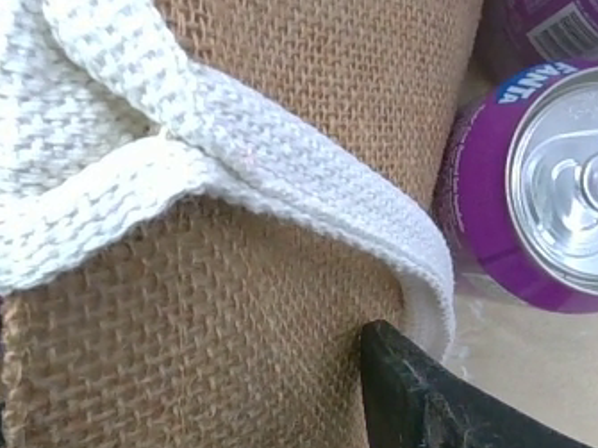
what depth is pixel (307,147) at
From where the picture was taken, pixel (307,147) is about 9.6 centimetres away.
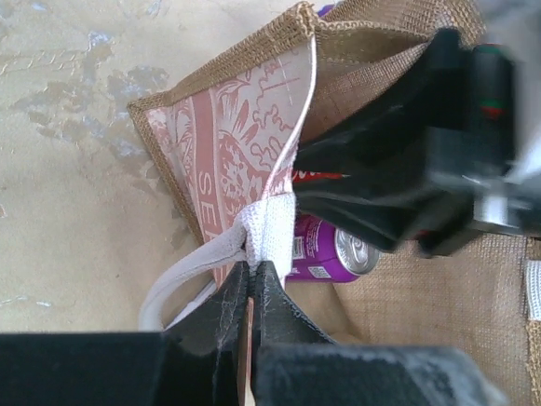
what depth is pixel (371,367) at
From where the picture was taken, pixel (371,367) is about 3.1 centimetres away.
